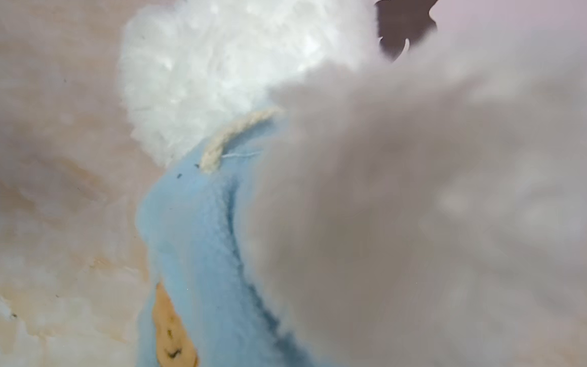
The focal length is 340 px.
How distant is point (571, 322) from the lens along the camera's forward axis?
368mm

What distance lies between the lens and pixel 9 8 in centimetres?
42.6

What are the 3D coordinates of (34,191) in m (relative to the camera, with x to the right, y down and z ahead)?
(-0.228, 0.007, 0.287)

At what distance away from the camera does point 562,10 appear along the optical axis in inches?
17.10

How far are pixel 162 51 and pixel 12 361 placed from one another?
21.9 centimetres

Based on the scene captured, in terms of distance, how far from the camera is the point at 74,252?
0.265 m

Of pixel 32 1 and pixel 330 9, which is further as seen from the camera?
pixel 32 1

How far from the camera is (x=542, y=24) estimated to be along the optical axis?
1.470 feet

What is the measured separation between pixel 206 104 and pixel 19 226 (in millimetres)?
234

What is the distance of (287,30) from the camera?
0.444ft

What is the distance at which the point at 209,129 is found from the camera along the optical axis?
0.140m

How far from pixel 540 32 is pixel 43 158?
1.897 feet

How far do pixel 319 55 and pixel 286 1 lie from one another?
24 millimetres

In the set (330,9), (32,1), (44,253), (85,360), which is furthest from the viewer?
(32,1)

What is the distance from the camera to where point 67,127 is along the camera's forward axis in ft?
1.110

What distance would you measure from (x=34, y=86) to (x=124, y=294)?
25.3cm

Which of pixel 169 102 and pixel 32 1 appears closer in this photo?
pixel 169 102

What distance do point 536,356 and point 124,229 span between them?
398mm

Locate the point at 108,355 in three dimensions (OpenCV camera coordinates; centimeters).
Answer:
(-13.2, 11.4, 22.8)

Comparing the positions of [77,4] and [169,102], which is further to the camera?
[77,4]

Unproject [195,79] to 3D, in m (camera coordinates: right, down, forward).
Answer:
(-0.041, -0.040, 0.141)

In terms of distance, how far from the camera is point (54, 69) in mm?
384

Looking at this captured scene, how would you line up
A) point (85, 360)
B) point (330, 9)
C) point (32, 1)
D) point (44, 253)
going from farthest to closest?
point (32, 1) → point (44, 253) → point (85, 360) → point (330, 9)
